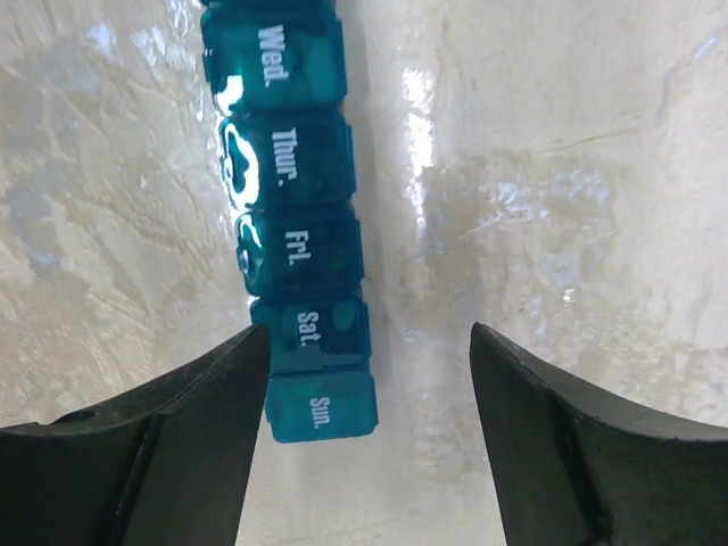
* **est. length of the teal pill organiser seen at (289, 159):** 0.041 meters
* **viewer distance to the teal pill organiser seen at (289, 159):** 0.137 meters
* **breadth of the teal pill organiser seen at (289, 159):** 0.027 meters
